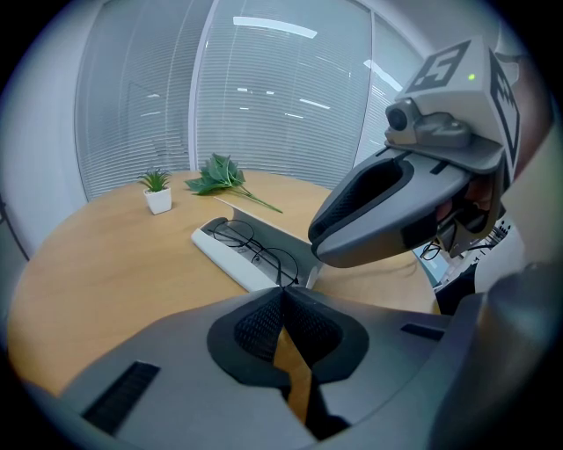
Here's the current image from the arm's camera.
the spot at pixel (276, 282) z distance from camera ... 13.7 cm
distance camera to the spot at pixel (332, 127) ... 80.0 cm
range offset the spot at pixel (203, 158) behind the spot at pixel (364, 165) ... 56.1 cm
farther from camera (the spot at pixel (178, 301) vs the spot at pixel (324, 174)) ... The spot at pixel (324, 174)
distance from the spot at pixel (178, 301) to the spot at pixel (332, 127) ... 114.1 cm
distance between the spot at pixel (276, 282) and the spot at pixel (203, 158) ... 83.8 cm
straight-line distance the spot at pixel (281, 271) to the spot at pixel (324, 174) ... 97.6 cm
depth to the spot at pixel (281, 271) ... 15.0 cm
